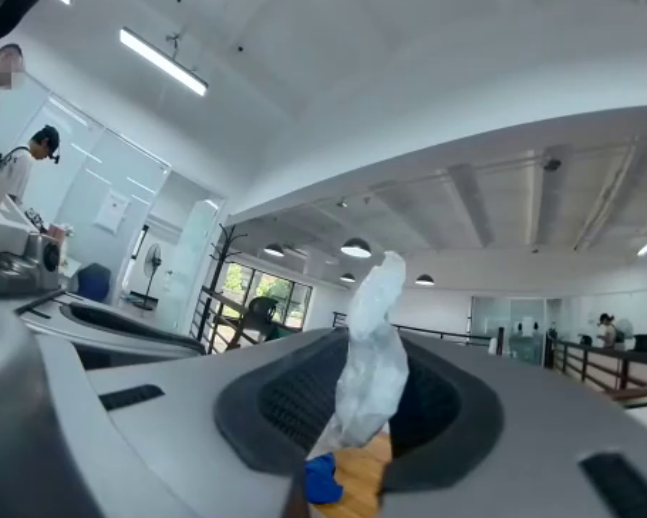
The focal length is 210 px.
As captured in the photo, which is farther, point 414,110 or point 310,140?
point 310,140

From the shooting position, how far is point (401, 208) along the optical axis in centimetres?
444.3

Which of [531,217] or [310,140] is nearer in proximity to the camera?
[310,140]

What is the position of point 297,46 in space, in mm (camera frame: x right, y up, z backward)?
(-411, 2426, -1803)

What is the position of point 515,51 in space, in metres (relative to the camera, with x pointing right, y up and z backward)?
(1.215, 1.335, -0.651)

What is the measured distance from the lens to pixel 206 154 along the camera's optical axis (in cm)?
301.6

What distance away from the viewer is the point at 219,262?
216.8 cm

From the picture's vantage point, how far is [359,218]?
5.40 metres

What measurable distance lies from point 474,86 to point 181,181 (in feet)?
12.41

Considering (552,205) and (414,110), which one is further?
(552,205)

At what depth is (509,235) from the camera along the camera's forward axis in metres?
4.06

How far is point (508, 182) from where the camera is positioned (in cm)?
262.1

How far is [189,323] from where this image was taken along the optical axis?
2952 mm

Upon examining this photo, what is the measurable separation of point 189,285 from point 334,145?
2.77 meters

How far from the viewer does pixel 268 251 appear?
5.61 meters

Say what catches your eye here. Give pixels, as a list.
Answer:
- crumpled white paper-like wad [371, 365]

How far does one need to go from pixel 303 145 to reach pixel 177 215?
2306mm

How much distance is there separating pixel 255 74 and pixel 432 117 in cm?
257.3
